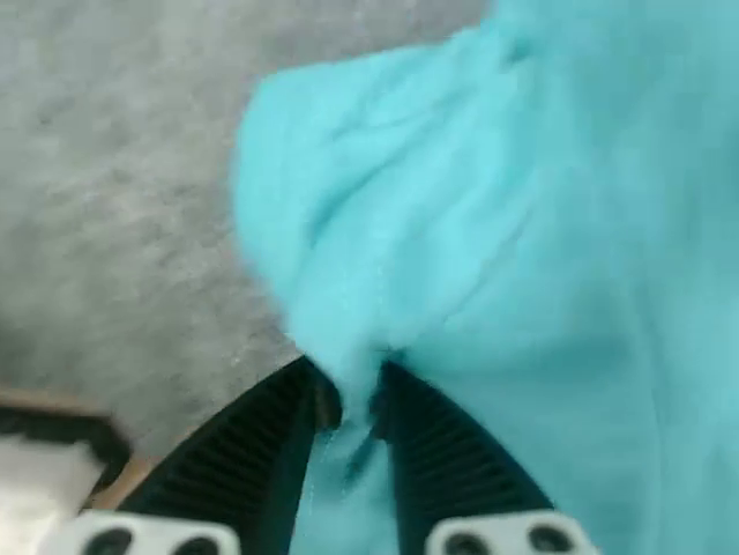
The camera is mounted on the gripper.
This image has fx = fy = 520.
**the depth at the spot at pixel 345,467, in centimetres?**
13.0cm or so.

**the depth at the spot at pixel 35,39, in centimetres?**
9.3cm or so.

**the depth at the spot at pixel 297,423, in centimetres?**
10.1cm or so.

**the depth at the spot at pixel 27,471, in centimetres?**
12.3cm or so.

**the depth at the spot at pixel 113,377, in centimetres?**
12.6cm or so.

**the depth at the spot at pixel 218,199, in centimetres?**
10.6cm or so.

